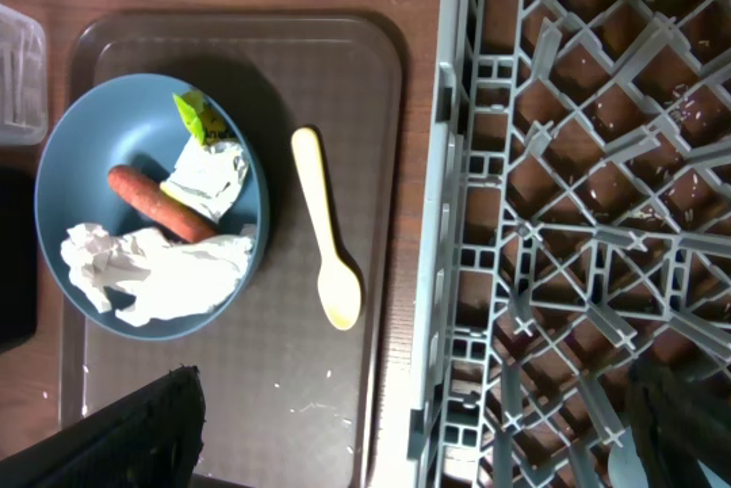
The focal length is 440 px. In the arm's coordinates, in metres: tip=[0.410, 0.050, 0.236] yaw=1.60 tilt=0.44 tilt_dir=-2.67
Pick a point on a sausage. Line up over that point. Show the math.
Sausage: at (134, 187)
Where the gripper would land: (469, 279)
Gap right in the image ≈ -0.267 m
Gap up in the image ≈ 0.069 m
Image right, in the arm's axes = (cos(yaw), sin(yaw)) = (cos(1.60), sin(1.60)) = (-0.029, 1.000)
Image up, in the arm's axes = (-sin(yaw), cos(yaw)) = (-1.000, -0.029)
Move = gap right × image right + gap up × image up = -0.267 × (-0.029, 1.000) + 0.069 × (-1.000, -0.029) = (-0.061, -0.269) m
New position = tip + move = (0.410, 0.050) + (-0.061, -0.269) = (0.349, -0.219) m
Distance to move = √((-0.061)² + (-0.269)²) = 0.276 m
Lined up before moving (within 0.02 m)? 0.276 ≥ 0.02, so no
